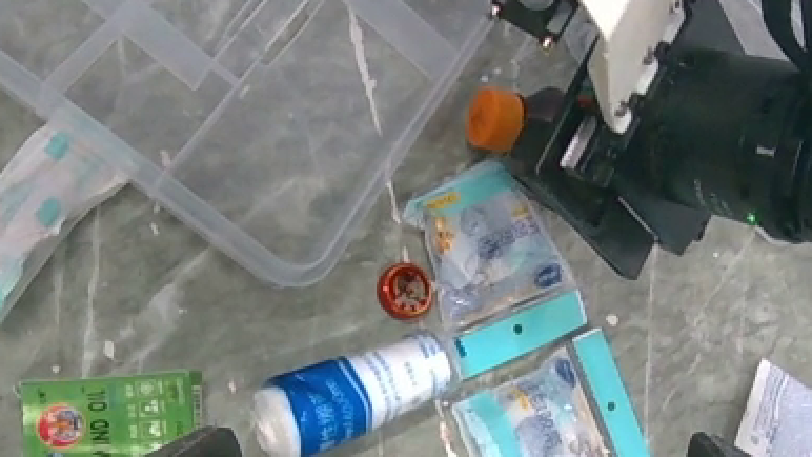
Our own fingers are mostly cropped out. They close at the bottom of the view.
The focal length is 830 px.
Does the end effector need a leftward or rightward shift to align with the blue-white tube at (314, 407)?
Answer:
left
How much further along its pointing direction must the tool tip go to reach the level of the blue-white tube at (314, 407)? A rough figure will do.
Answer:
11 centimetres
